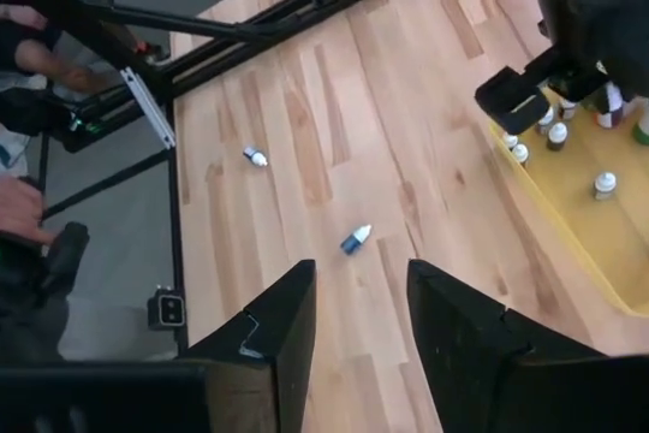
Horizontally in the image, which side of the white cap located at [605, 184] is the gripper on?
Left
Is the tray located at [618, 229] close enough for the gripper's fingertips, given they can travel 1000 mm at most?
Yes
